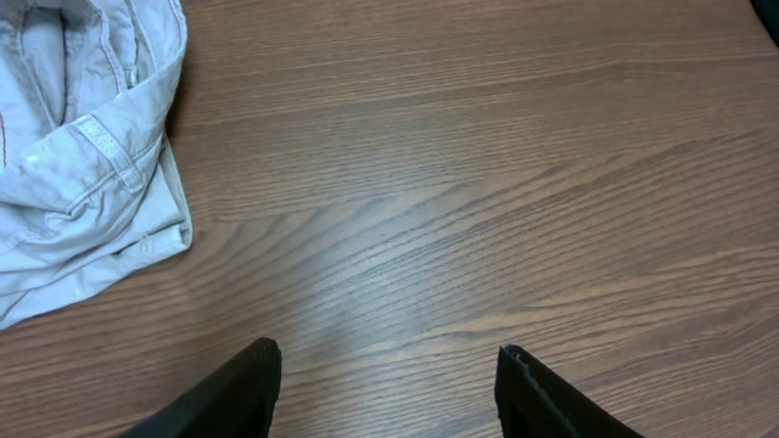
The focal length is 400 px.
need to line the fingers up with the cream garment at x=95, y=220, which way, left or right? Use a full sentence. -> To bring the tool in line with the cream garment at x=95, y=220, nudge it left.
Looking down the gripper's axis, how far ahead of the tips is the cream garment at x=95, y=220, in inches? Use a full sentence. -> The forward offset of the cream garment at x=95, y=220 from the gripper's fingertips along the gripper's axis is 5.7 in.
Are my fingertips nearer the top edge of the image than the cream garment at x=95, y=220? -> No.
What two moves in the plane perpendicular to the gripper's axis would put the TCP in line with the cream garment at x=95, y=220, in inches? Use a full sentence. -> The in-plane displacement from the gripper axis to the cream garment at x=95, y=220 amounts to 7.1 in to the left and 1.4 in down.
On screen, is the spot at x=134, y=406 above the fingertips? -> No.
